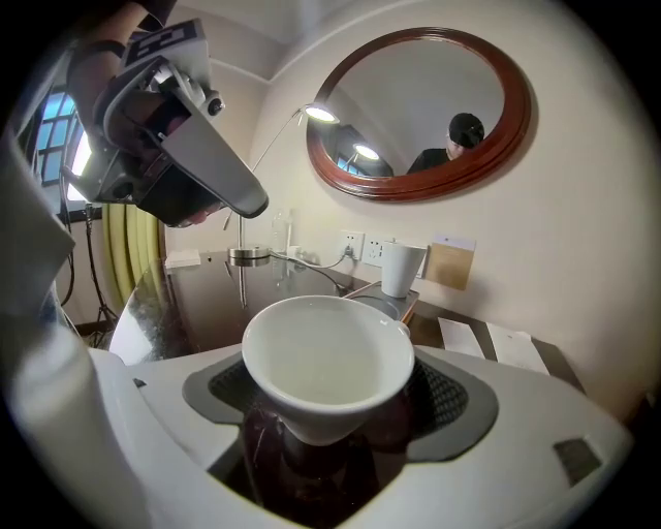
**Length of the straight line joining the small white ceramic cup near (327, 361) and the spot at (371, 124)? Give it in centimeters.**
61.9 centimeters or so.

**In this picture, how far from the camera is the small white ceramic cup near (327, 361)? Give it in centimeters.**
Roughly 10.3 centimeters from the viewpoint.

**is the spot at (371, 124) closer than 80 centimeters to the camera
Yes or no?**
yes

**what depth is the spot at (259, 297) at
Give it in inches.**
Estimated at 11.6 inches.

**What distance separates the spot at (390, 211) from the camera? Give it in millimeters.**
Around 405 millimeters.

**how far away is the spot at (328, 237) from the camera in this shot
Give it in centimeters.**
Depth: 56.2 centimeters.

